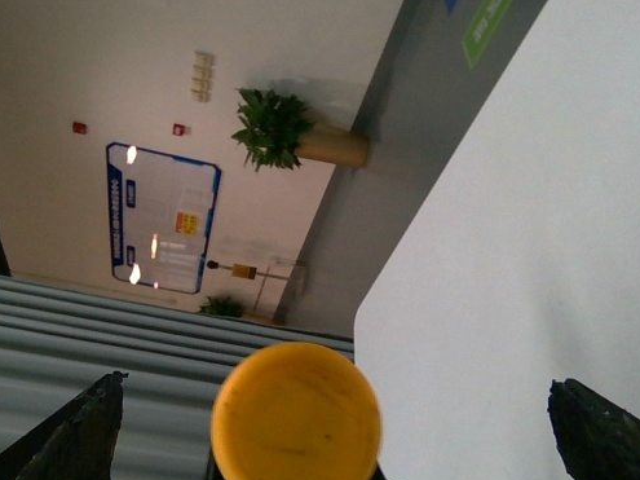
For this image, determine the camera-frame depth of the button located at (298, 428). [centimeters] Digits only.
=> 10.8
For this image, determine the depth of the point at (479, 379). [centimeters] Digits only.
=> 45.9
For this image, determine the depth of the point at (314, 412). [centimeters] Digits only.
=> 11.0
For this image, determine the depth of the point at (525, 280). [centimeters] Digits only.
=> 42.6
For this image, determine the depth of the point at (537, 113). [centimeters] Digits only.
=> 46.2
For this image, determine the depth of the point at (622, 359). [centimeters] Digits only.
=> 31.4
